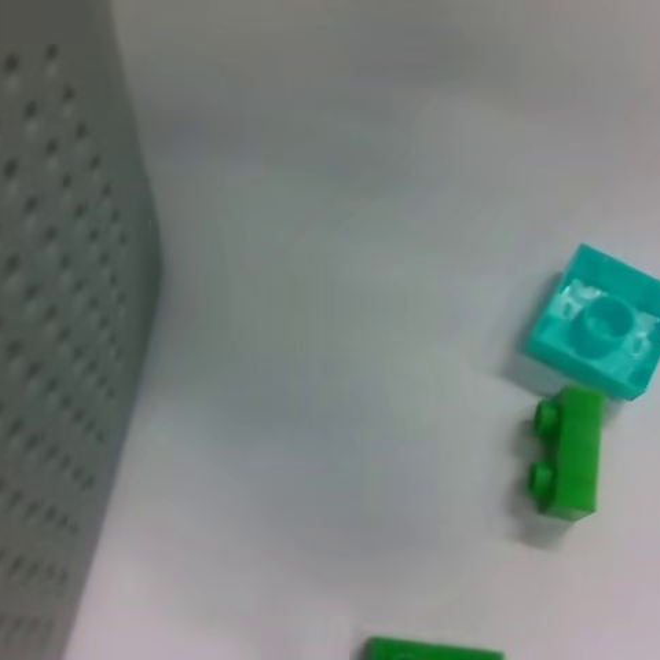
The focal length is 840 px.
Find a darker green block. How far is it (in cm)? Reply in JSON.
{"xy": [567, 451], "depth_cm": 20.9}
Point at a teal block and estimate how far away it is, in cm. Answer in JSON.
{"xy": [605, 321], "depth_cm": 22.6}
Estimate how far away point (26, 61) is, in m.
0.118
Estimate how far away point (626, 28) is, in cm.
26.8
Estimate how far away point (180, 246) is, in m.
0.248
